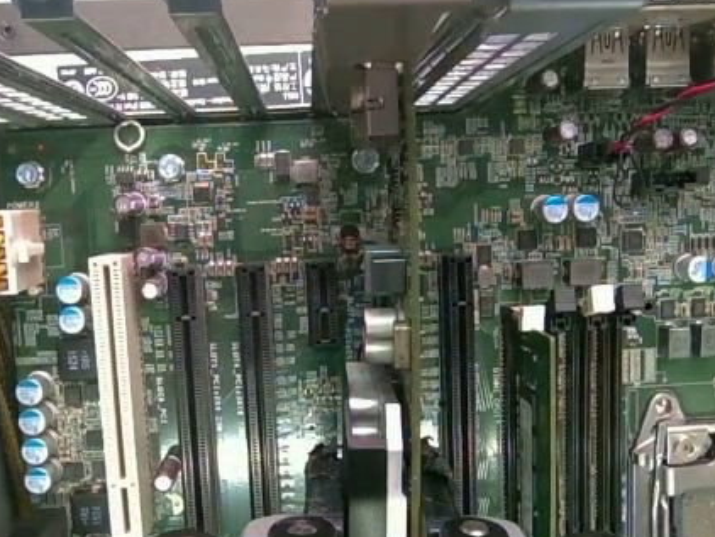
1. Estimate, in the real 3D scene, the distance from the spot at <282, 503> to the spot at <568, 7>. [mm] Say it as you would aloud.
one hundred sixty-nine millimetres
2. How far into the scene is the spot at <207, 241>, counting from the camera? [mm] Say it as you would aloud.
two hundred one millimetres
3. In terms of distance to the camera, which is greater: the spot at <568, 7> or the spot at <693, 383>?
the spot at <693, 383>
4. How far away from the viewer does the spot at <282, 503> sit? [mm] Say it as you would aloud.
two hundred ten millimetres
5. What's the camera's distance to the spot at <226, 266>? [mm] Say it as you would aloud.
two hundred three millimetres
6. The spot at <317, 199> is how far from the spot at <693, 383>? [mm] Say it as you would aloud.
one hundred thirty-four millimetres
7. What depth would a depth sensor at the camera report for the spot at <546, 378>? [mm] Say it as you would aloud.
one hundred eighty-eight millimetres
